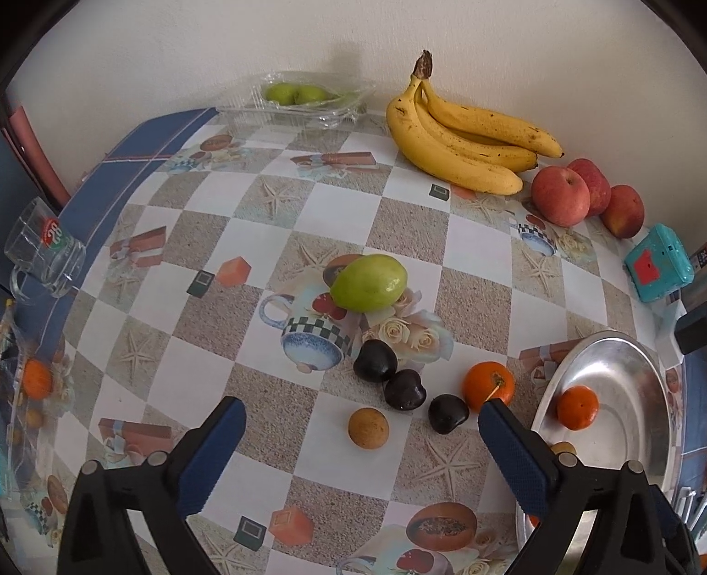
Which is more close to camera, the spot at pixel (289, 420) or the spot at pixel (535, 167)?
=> the spot at pixel (289, 420)
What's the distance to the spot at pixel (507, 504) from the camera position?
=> 13.8 cm
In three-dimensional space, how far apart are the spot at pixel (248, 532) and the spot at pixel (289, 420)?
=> 9.4 cm
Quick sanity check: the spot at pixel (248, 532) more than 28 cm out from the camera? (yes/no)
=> no
